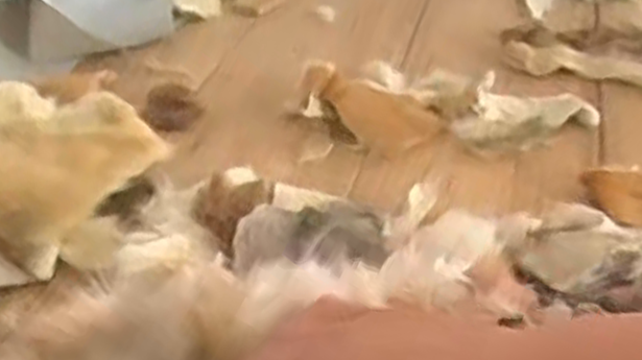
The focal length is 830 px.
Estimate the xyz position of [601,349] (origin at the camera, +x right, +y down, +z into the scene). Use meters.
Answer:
(0.108, 0.065, 0.323)

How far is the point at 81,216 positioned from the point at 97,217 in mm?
19

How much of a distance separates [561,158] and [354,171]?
0.185 m

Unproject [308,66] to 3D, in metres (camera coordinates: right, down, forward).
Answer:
(-0.013, -0.115, 0.841)

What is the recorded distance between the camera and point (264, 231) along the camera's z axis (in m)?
0.642

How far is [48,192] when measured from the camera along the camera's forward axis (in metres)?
0.702

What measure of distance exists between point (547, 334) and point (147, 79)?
688 mm

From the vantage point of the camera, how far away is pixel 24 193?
69.5cm

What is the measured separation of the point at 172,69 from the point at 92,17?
9.42 inches

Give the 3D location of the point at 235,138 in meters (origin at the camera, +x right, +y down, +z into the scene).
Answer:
(-0.086, -0.042, 0.831)

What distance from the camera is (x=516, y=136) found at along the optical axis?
75.7cm

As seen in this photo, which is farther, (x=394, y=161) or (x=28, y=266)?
(x=394, y=161)

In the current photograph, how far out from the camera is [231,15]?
1068mm

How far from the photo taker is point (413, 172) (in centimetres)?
75.0

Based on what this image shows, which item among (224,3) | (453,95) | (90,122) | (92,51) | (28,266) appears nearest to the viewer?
(28,266)

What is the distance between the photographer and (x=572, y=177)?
718 mm

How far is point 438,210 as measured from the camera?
0.678 meters

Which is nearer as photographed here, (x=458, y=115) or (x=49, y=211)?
(x=49, y=211)

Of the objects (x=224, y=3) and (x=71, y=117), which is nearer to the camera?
(x=71, y=117)

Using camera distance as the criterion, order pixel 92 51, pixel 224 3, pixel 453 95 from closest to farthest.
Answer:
1. pixel 453 95
2. pixel 92 51
3. pixel 224 3

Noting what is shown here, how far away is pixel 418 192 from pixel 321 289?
30.0cm

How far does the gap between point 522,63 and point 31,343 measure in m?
0.621

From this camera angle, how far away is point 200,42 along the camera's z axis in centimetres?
100.8
